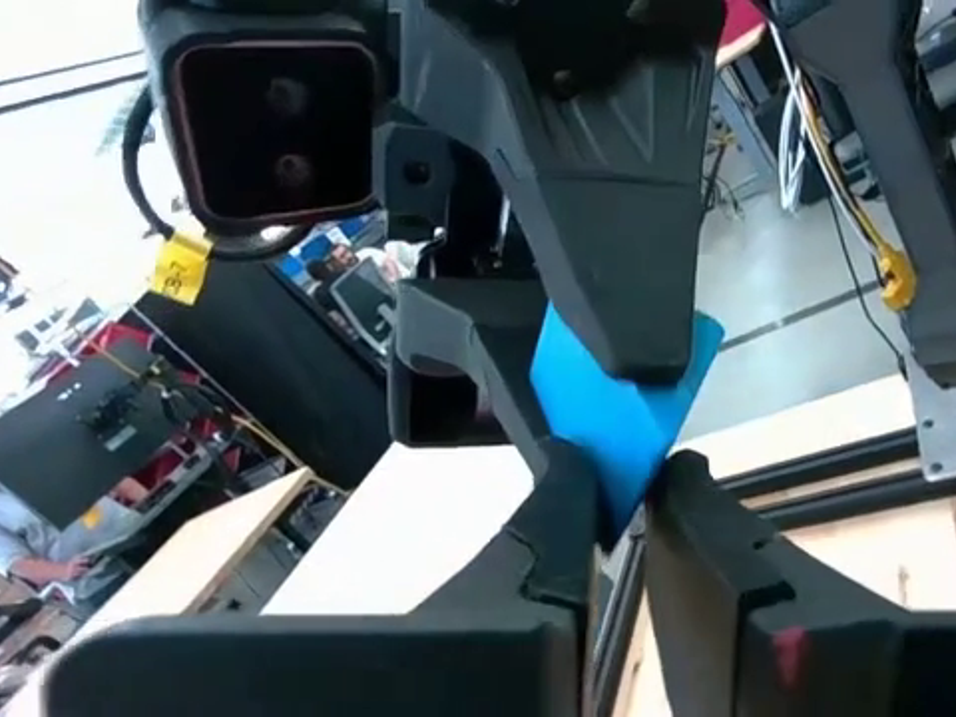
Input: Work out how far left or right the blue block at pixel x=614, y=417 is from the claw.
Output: left: 2 mm
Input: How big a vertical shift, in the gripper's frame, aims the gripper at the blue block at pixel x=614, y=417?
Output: up: 16 mm
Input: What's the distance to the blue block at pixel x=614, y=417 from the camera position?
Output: 95 mm
